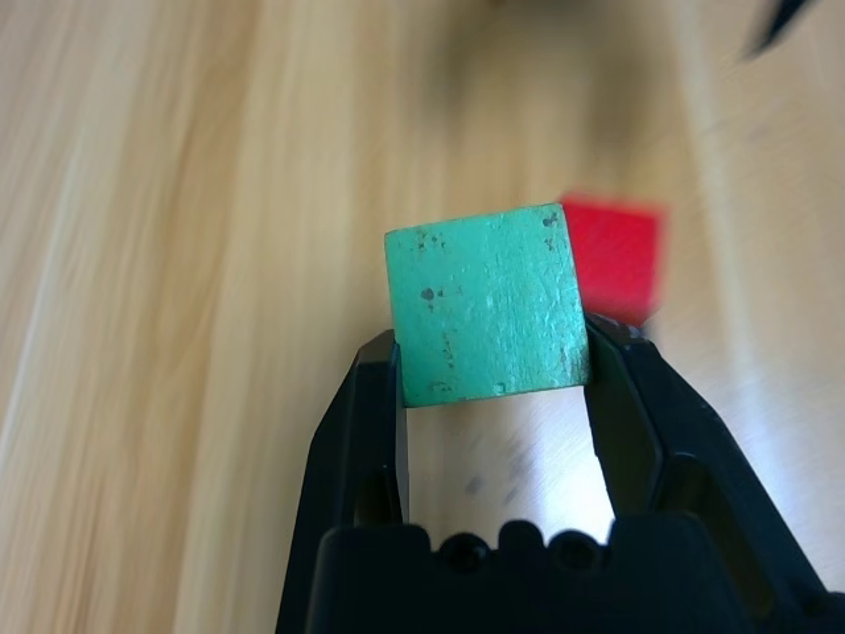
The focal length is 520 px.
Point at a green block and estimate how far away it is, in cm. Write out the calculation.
Location: (486, 304)
Opposite edges: (394, 320), (578, 292)
Span in the image = √((578 − 394)² + (320 − 292)²) = 186 px
True span ≈ 4.2 cm
Distance from the camera = focal length × true span / span in the image = 520 × 4.2 / 186 = 11.7 cm
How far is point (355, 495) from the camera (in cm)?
7.9
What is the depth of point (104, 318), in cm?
25.0
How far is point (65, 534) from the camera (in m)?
0.218
